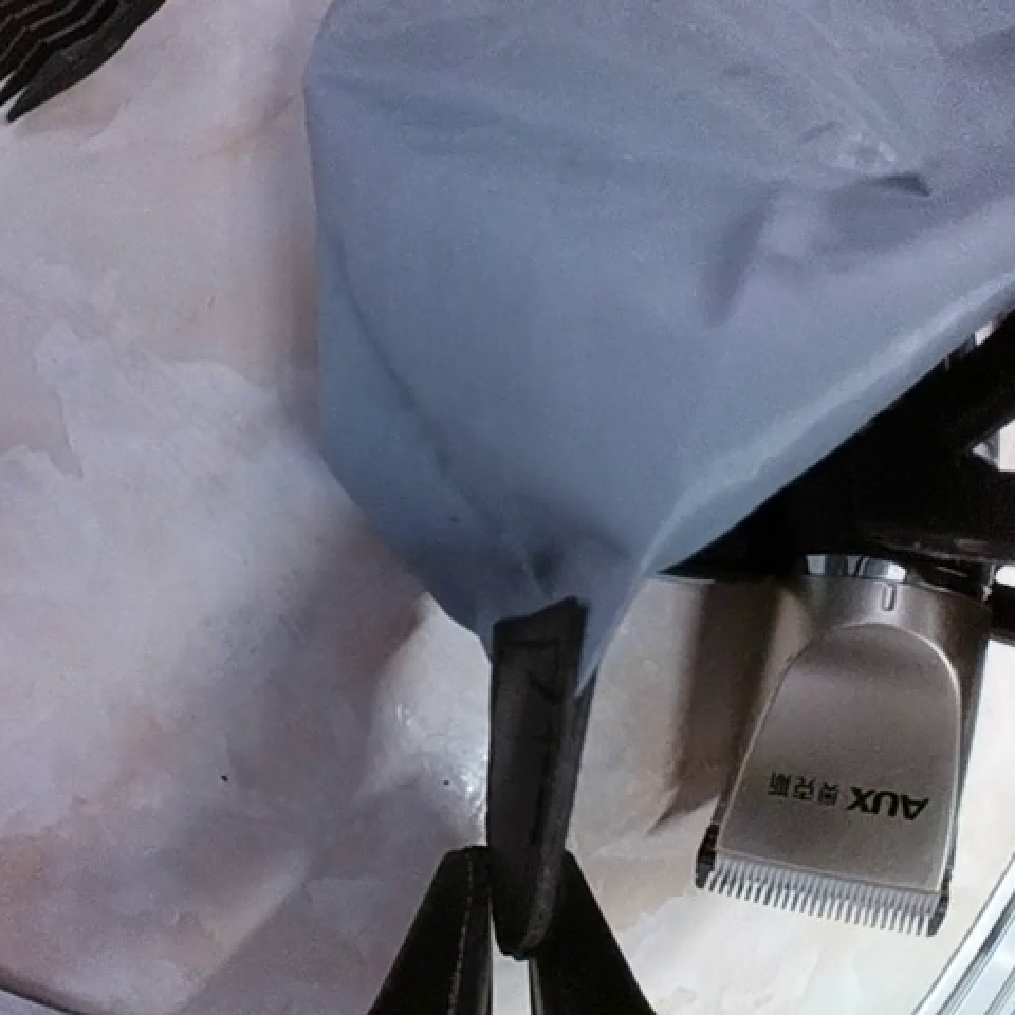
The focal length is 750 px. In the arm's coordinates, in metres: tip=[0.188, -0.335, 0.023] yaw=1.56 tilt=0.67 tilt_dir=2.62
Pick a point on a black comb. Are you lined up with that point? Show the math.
Black comb: at (39, 47)
Spot straight below the gripper: (468, 843)
Gap right in the image: about -0.076 m
Gap up in the image: about 0.127 m
Image right, in the arm's axes = (cos(yaw), sin(yaw)) = (cos(1.56), sin(1.56)) = (0.011, 1.000)
Image up, in the arm's axes = (-sin(yaw), cos(yaw)) = (-1.000, 0.011)
Move = gap right * image right + gap up * image up = -0.076 * (0.011, 1.000) + 0.127 * (-1.000, 0.011) = (-0.128, -0.075) m
New position = tip + move = (0.188, -0.335) + (-0.128, -0.075) = (0.060, -0.410) m
Distance to move = sqrt((-0.128)^2 + (-0.075)^2) = 0.148 m
Lined up (within 0.02 m)? 0.148 >= 0.02, so no
